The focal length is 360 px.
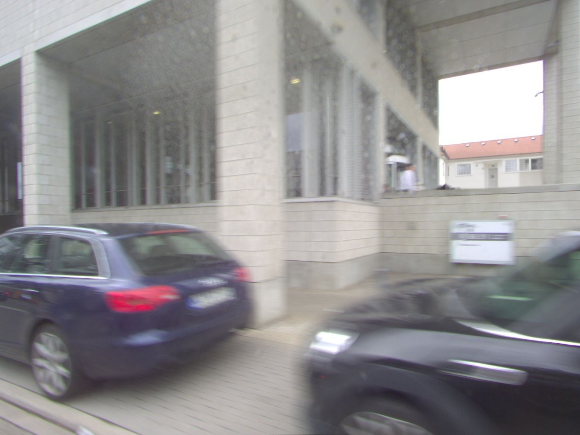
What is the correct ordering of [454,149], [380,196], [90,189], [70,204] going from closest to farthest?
[70,204], [380,196], [90,189], [454,149]

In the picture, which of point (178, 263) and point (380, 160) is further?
point (380, 160)

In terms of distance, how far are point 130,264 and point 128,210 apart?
7.92m

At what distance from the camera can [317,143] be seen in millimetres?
7738

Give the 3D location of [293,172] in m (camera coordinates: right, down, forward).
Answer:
(0.11, -1.15, 9.44)

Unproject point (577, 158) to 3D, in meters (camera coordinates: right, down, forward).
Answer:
(9.70, -1.92, 11.44)

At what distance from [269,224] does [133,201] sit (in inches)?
286

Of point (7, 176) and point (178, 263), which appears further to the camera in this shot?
point (7, 176)

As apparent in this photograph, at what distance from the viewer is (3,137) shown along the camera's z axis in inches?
587

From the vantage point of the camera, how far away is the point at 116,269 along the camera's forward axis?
2.95 m

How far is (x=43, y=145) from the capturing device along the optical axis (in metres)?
7.76

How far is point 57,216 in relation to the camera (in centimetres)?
797

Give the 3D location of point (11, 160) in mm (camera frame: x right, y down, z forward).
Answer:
(-10224, -2033, 13830)

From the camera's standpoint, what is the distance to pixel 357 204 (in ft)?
26.2

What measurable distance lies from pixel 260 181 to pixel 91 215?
8469mm

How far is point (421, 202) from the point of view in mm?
8941

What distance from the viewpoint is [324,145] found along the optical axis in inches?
304

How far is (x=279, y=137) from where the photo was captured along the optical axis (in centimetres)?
527

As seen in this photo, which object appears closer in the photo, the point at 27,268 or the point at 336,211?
the point at 27,268

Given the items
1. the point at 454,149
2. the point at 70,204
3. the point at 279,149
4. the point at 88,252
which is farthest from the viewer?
the point at 454,149

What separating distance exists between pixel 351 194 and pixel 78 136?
1132 centimetres

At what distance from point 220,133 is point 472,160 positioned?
68482mm

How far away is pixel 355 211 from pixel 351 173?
90 centimetres
